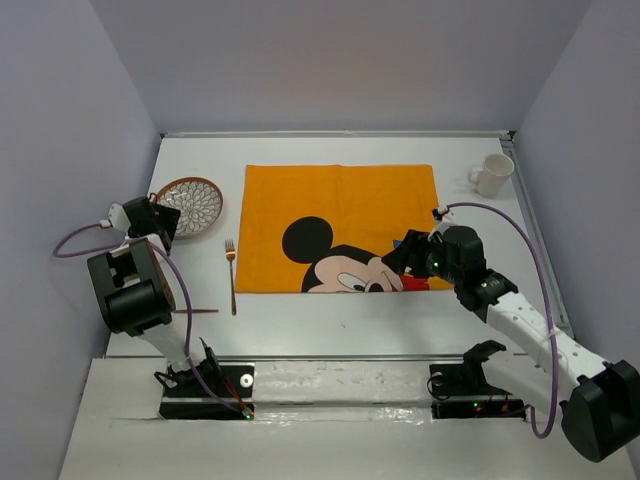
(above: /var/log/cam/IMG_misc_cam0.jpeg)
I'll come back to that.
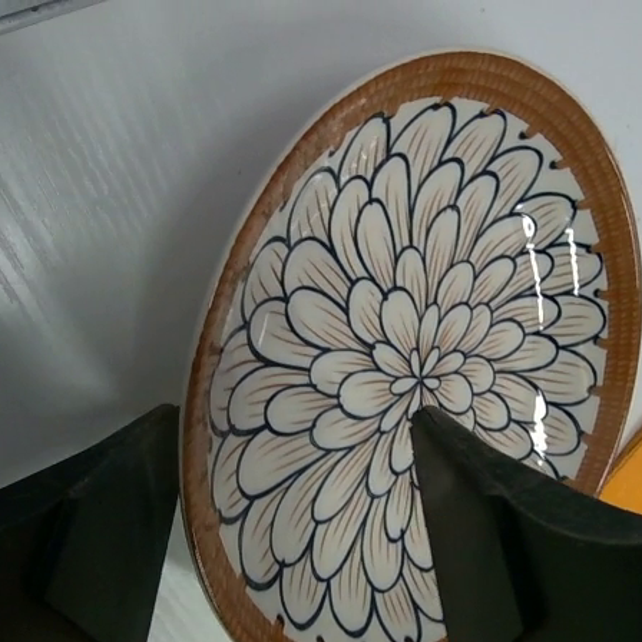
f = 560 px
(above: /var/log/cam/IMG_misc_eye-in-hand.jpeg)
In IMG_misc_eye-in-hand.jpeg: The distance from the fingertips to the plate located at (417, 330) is 0.071m.
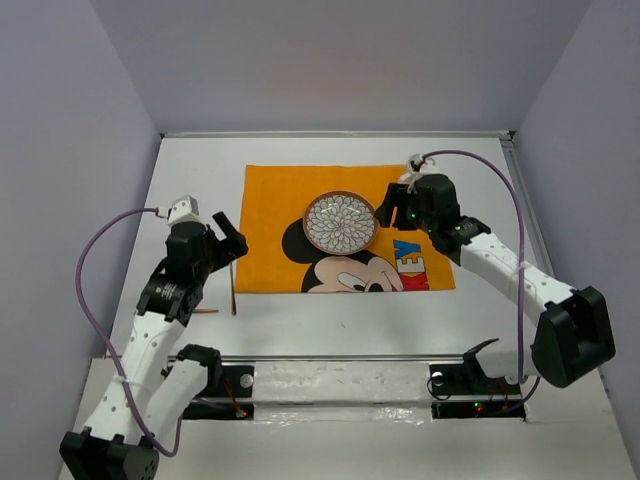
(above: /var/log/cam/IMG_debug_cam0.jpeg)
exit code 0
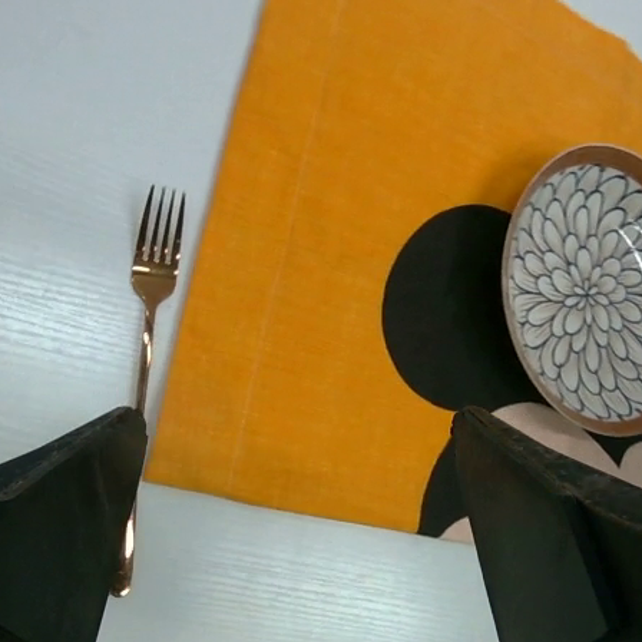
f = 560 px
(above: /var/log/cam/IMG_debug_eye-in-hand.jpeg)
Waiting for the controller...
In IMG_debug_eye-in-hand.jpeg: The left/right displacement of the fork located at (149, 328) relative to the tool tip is 0.085m left.
